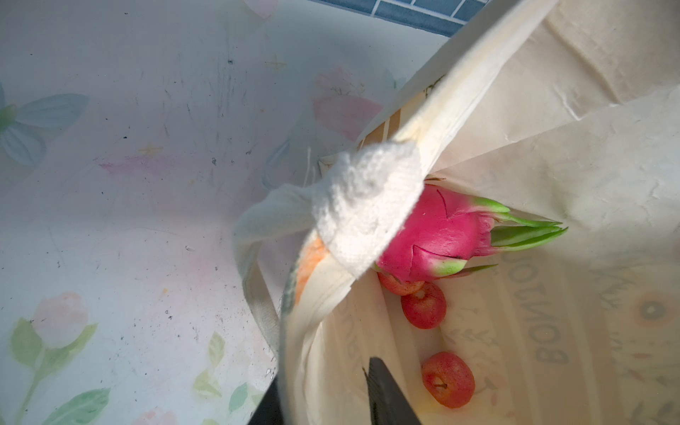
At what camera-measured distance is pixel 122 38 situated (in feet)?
0.912

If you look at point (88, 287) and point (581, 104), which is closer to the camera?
point (581, 104)

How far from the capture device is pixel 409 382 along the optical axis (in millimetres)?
280

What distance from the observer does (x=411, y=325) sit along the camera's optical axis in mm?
285

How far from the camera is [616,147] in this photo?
0.462 feet

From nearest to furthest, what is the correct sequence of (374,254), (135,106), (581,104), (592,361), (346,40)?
1. (374,254)
2. (581,104)
3. (592,361)
4. (135,106)
5. (346,40)

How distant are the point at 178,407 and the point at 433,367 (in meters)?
0.265

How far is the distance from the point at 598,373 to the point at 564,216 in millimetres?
132

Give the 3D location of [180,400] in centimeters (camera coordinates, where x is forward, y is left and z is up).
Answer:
(23.7, 15.1, -15.9)

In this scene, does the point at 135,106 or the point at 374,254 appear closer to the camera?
the point at 374,254

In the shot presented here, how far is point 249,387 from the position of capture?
0.257 metres

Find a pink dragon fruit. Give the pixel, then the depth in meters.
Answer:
[437, 236], 0.170 meters

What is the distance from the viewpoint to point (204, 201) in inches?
10.82

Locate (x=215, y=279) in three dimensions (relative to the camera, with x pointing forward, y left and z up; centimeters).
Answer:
(26.5, 13.0, -5.5)

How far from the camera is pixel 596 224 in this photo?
7.42 inches

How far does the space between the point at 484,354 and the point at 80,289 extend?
405 mm

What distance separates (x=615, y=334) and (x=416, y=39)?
471 millimetres

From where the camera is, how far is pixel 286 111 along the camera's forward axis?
0.327 meters
